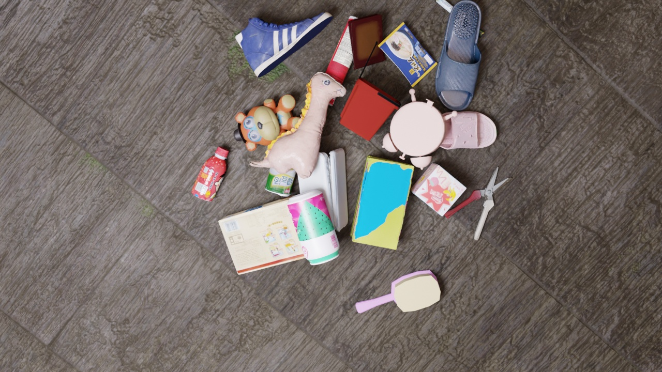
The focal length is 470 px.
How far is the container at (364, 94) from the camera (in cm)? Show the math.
Opposite edges: (381, 51), (343, 126)
Real size parallel to the image plane ≈ 20.1 cm
Size in pixels = √((381 − 343)² + (126 − 51)²) = 84 px
Distance from the camera = focal length × real size ÷ size in pixels = 470 × 20.1 ÷ 84 = 112.5 cm
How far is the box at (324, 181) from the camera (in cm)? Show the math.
Opposite edges: (334, 150), (337, 231)
Real size parallel to the image plane ≈ 20.5 cm
Size in pixels = √((337 − 334)² + (231 − 150)²) = 81 px
Distance from the camera = focal length × real size ÷ size in pixels = 470 × 20.5 ÷ 81 = 119.0 cm
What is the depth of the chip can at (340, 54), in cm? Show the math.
Opposite edges: (357, 18), (331, 77)
Real size parallel to the image plane ≈ 15.9 cm
Size in pixels = √((357 − 331)² + (77 − 18)²) = 64 px
Distance from the camera = focal length × real size ÷ size in pixels = 470 × 15.9 ÷ 64 = 116.8 cm
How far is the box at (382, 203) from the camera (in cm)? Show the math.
Opposite edges: (391, 160), (373, 245)
Real size parallel to the image plane ≈ 22.1 cm
Size in pixels = √((391 − 373)² + (245 − 160)²) = 87 px
Distance from the camera = focal length × real size ÷ size in pixels = 470 × 22.1 ÷ 87 = 119.4 cm
